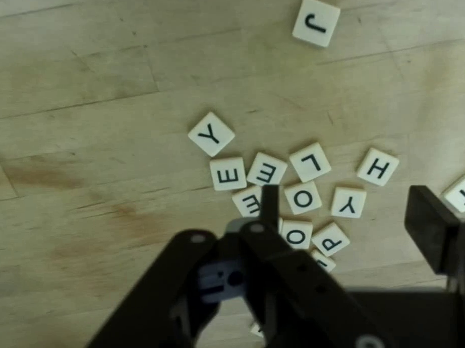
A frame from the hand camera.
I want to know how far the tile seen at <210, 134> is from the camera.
20.2 cm
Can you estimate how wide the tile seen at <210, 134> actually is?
1.9 cm
